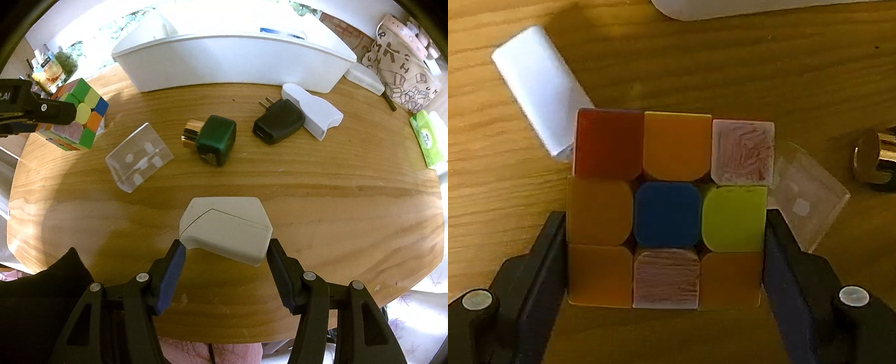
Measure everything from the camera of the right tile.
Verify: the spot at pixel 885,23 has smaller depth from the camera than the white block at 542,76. nope
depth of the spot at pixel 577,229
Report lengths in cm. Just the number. 10.1
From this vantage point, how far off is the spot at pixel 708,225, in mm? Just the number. 102
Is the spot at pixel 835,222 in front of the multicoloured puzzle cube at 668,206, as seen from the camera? nope
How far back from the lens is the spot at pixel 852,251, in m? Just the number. 0.227
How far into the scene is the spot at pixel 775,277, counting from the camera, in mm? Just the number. 97
